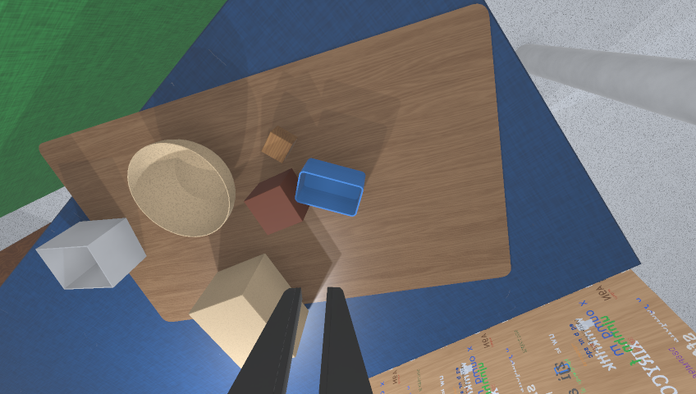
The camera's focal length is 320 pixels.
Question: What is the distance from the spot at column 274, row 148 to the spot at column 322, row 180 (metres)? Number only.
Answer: 0.075

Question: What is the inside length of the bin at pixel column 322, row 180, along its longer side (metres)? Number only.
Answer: 0.072

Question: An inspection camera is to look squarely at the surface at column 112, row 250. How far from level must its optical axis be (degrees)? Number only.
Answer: 0

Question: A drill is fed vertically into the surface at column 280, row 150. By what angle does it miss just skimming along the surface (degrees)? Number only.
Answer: 90

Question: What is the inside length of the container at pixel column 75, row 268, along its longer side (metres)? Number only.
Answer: 0.078

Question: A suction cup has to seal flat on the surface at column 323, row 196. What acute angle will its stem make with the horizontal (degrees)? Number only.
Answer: 0

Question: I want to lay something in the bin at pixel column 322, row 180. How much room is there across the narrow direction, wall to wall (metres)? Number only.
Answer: 0.038

